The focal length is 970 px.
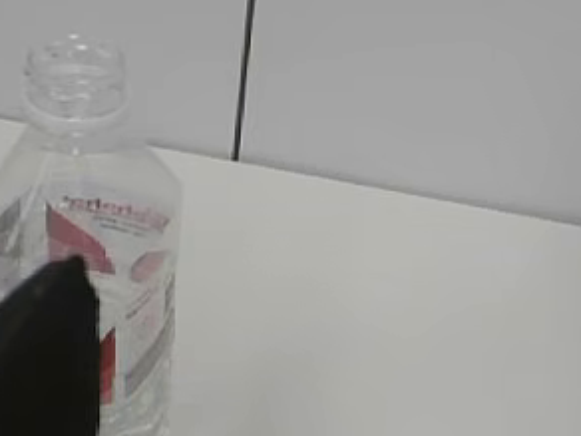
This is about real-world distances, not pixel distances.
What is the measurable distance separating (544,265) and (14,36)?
1.150 ft

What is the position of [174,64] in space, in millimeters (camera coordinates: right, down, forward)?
(-71, -93, 594)

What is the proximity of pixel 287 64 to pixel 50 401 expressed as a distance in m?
0.487

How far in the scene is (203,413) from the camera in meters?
0.485

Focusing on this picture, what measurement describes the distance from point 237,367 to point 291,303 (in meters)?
0.054

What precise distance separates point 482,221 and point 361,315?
121mm

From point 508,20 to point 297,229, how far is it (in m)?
0.175

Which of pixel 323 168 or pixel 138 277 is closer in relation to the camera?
pixel 138 277

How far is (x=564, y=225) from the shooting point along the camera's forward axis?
620 millimetres

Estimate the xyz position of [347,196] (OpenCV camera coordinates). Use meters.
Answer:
(0.036, -0.014, 0.618)

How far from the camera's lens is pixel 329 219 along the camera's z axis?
0.600 m

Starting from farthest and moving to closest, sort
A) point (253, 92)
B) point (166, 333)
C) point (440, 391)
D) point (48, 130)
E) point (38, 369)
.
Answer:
point (253, 92)
point (440, 391)
point (166, 333)
point (48, 130)
point (38, 369)

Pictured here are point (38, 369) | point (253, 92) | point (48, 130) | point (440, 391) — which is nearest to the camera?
point (38, 369)

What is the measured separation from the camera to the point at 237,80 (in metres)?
0.594

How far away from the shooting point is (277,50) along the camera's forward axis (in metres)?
0.576

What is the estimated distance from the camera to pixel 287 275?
0.560 metres

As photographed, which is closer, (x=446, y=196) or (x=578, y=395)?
(x=578, y=395)

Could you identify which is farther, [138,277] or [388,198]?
[388,198]

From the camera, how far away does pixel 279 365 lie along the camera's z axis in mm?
511

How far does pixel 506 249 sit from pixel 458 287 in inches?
1.94

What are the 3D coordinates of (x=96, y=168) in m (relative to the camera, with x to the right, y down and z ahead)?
(-0.059, -0.016, 0.305)

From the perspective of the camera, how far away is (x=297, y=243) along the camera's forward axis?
58.0 centimetres

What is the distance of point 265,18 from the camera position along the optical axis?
0.563 meters
